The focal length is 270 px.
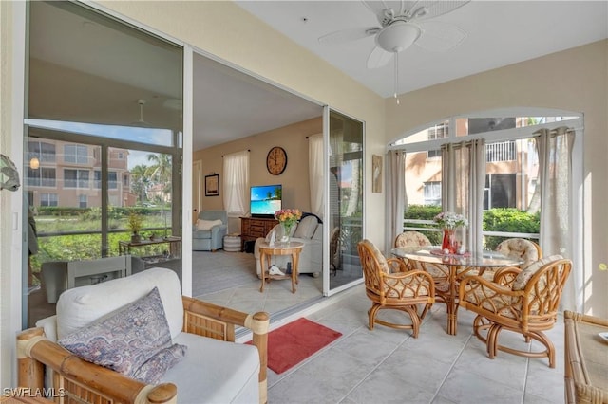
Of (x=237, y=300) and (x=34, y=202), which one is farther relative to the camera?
(x=237, y=300)

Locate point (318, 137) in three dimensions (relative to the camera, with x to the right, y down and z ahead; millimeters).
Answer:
(302, -1316, 5578)

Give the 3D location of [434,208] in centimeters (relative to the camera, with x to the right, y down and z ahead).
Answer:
(211, 10, 439)

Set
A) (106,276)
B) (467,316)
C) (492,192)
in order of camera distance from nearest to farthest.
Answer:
(106,276)
(467,316)
(492,192)

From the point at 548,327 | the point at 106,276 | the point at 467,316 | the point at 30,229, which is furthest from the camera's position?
the point at 467,316

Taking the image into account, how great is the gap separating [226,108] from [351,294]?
3910 mm

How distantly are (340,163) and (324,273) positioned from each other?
1580 millimetres

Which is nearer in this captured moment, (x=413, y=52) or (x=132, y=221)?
(x=132, y=221)

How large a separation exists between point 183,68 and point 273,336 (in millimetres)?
2518

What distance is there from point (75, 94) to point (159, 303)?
136cm

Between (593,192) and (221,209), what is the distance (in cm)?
761

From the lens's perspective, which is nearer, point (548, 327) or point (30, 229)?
point (30, 229)

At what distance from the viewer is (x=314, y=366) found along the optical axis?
7.11ft

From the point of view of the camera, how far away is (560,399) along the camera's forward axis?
1807mm

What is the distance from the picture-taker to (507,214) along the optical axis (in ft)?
12.4

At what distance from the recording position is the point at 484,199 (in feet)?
12.8

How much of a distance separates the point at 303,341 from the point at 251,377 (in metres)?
1.24

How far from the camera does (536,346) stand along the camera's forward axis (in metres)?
2.52

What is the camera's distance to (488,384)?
1.96 m

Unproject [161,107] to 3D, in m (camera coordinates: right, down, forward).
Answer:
(-1.07, -0.71, 2.05)

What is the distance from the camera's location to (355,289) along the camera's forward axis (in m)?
4.07

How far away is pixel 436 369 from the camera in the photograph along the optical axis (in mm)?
2137

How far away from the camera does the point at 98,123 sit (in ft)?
5.71
